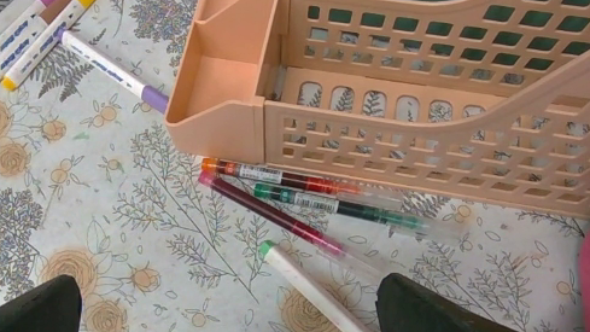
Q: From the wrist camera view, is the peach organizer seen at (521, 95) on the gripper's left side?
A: No.
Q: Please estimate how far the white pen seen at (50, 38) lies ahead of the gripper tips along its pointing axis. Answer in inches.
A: Roughly 11.7 in.
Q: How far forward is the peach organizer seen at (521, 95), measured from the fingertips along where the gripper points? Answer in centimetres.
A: Roughly 11.4 cm.
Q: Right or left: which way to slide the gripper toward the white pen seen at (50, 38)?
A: Left.
